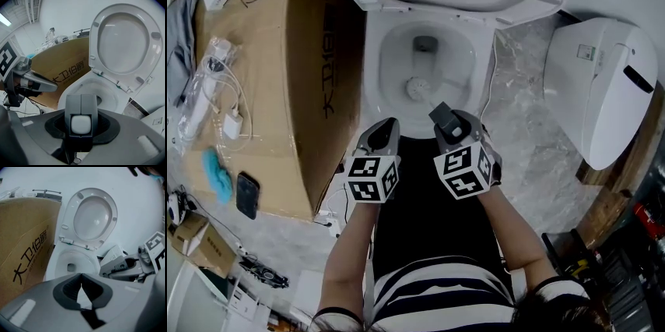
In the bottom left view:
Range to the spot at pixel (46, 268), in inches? 19.2in
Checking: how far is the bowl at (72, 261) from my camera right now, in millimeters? 465mm
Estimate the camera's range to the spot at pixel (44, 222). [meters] 0.227m
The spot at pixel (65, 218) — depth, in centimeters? 24.7cm
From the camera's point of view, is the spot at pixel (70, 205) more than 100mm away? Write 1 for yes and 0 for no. 1
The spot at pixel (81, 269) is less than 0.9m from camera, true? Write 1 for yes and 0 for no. 1
